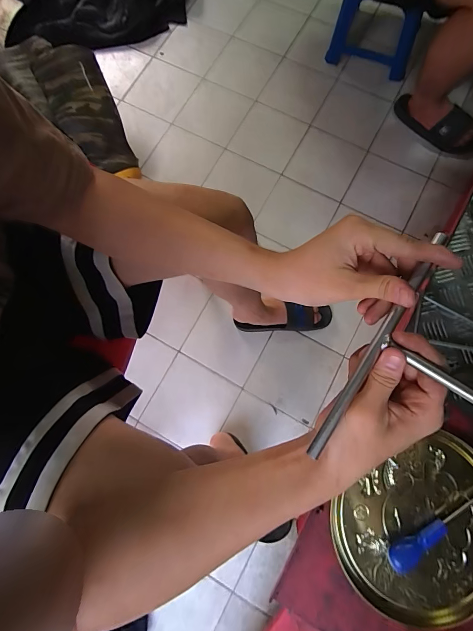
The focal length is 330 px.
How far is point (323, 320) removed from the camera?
2.876 ft

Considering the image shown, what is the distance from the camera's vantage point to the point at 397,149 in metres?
0.905

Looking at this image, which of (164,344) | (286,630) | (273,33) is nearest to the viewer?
(286,630)

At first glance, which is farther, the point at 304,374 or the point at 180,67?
the point at 180,67

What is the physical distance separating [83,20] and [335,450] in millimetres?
1516

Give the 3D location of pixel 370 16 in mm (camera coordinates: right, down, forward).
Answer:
(465, -1036, 957)

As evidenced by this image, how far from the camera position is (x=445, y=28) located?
0.598 m

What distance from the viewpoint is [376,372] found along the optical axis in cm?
24.5

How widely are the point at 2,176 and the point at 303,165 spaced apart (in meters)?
0.856

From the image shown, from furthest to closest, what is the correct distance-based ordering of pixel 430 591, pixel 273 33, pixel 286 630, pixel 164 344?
pixel 273 33 → pixel 164 344 → pixel 286 630 → pixel 430 591

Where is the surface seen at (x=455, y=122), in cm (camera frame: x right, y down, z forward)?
(66.8, -58.9, 86.1)

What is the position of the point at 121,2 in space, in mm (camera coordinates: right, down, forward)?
(-392, -1094, 1042)

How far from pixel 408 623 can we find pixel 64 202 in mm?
706

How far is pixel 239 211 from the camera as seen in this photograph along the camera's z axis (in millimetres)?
400

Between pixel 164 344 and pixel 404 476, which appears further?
pixel 164 344

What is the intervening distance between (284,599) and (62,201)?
0.604 meters

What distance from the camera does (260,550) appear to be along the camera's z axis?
2.771 feet

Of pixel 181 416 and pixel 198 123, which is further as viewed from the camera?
pixel 198 123

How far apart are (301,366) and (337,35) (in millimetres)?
1039

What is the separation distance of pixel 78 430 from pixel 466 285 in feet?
2.052

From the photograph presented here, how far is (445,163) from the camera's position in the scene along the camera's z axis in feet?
2.855

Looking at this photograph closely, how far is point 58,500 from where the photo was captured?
0.368m

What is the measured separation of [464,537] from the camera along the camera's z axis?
1.661ft
